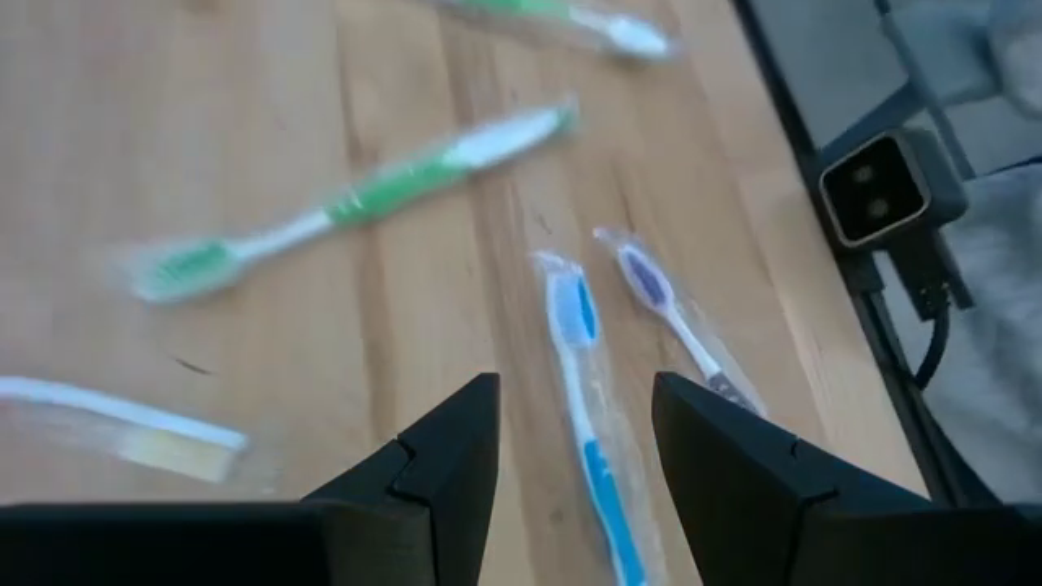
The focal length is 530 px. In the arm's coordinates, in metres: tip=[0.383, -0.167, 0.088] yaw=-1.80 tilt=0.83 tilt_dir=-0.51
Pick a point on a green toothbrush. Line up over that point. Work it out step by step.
Green toothbrush: pixel (197, 267)
Where the gripper would land: (484, 455)
Gap right in the picture ≈ -0.103 m
Gap up in the picture ≈ 0.057 m
Picture right, in the arm's axes = (cos(yaw), sin(yaw)) = (cos(-1.80), sin(-1.80)) = (-0.227, -0.974)
Picture up, in the arm's axes = (-sin(yaw), cos(yaw)) = (0.974, -0.227)
Move = gap right * picture right + gap up * picture up = -0.103 * (-0.227, -0.974) + 0.057 * (0.974, -0.227) = (0.079, 0.087) m
Target = tip + move = (0.383, -0.167) + (0.079, 0.087) = (0.462, -0.080) m
Distance to move = sqrt(0.079^2 + 0.087^2) = 0.118 m
Lined up already (within 0.02 m)? 0.118 >= 0.02, so no
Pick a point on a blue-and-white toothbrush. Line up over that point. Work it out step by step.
Blue-and-white toothbrush: pixel (570, 300)
Where the gripper would land: (484, 455)
Gap right in the picture ≈ 0.033 m
Gap up in the picture ≈ 0.062 m
Picture right, in the arm's axes = (cos(yaw), sin(yaw)) = (cos(-1.80), sin(-1.80)) = (-0.227, -0.974)
Picture up, in the arm's axes = (-sin(yaw), cos(yaw)) = (0.974, -0.227)
Move = gap right * picture right + gap up * picture up = 0.033 * (-0.227, -0.974) + 0.062 * (0.974, -0.227) = (0.053, -0.046) m
Target = tip + move = (0.383, -0.167) + (0.053, -0.046) = (0.436, -0.213) m
Distance to move = sqrt(0.053^2 + (-0.046)^2) = 0.070 m
Lined up already (within 0.02 m)? 0.070 >= 0.02, so no
